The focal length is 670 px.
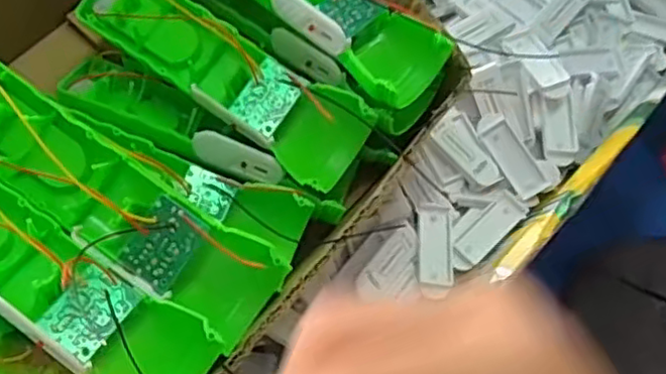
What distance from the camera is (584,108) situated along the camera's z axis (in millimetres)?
450

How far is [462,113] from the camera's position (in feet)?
1.464

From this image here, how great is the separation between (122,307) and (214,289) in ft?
0.155

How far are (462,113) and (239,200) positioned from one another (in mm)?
187

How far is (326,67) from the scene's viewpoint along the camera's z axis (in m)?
0.358

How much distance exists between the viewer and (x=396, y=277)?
39.5cm

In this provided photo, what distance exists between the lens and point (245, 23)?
379mm

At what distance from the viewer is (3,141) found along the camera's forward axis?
28.8cm

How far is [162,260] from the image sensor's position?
278 mm

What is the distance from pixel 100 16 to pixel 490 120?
246mm

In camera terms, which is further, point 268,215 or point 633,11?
point 633,11

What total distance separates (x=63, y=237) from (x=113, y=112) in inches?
3.43

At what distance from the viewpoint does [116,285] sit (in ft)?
0.858

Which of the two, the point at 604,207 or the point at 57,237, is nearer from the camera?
the point at 57,237

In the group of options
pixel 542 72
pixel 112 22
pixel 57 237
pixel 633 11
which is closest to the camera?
pixel 57 237

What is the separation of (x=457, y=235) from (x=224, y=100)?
16.4 cm

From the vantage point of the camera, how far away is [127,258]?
27.8 centimetres

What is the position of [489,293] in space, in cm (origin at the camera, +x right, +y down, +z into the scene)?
(4.0, 2.8, 17.9)

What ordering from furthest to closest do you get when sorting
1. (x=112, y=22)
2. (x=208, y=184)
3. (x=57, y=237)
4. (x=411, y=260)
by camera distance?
(x=411, y=260)
(x=112, y=22)
(x=208, y=184)
(x=57, y=237)

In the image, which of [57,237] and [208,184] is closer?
[57,237]

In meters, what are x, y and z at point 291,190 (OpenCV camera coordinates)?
(-0.021, 0.002, 0.331)

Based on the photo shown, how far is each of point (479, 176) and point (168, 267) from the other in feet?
0.729

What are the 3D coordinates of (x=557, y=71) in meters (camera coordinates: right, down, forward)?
(0.141, -0.073, 0.448)
